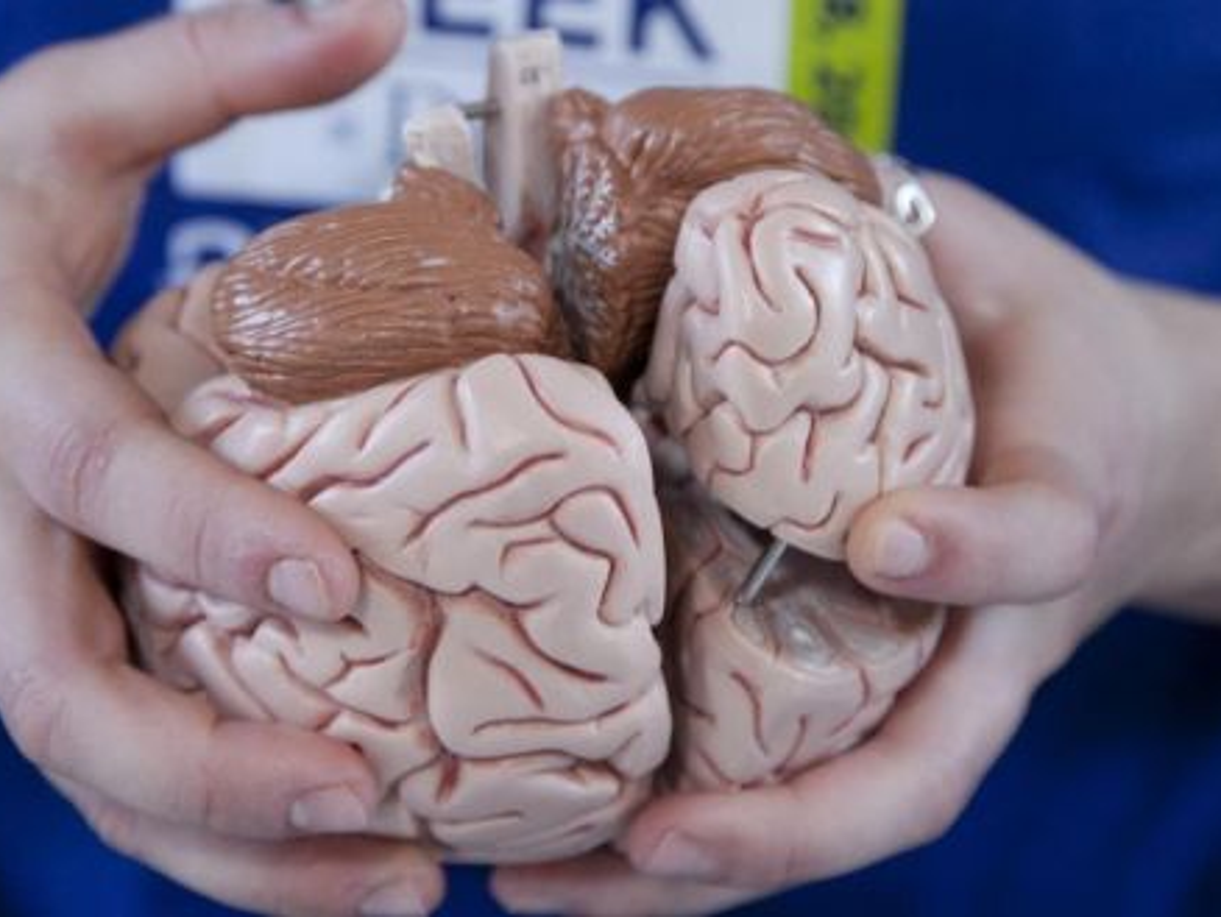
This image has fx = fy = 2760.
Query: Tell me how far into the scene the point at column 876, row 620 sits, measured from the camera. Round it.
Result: 0.50 meters
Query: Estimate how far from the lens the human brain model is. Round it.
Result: 0.46 meters
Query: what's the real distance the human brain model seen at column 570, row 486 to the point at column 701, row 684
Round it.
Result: 0.06 meters
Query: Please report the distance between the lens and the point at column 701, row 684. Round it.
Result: 0.49 meters
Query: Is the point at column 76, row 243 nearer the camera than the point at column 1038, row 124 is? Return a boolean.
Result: true
